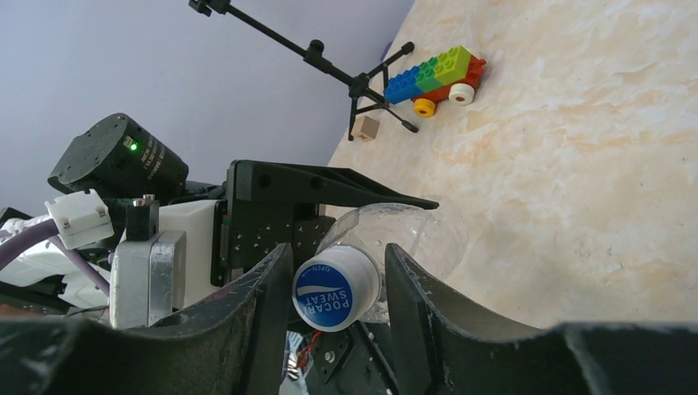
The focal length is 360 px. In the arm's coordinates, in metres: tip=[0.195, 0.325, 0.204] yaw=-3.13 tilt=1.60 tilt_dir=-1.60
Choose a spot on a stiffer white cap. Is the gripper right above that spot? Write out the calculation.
Stiffer white cap: pixel (336, 288)
Spot straight below the gripper: (575, 349)
Error right in the image ≈ 0.002 m
Error up in the image ≈ -0.020 m, after correcting for the viewing angle (in raw pixels, the point is above the landing spot)
Image right, in the arm's axes = (cos(yaw), sin(yaw)) = (cos(-3.13), sin(-3.13)) = (-1.000, -0.012)
Image up, in the arm's axes = (-sin(yaw), cos(yaw)) = (0.012, -1.000)
Move = error right × image right + error up × image up = 0.002 × (-1.000, -0.012) + (-0.020) × (0.012, -1.000) = (-0.002, 0.020) m
Target = tip + move = (0.195, 0.325) + (-0.002, 0.020) = (0.193, 0.345) m
Distance to move = √((-0.002)² + 0.020²) = 0.02010 m
Lined up (within 0.02 m)? 0.02010 ≥ 0.02, so no
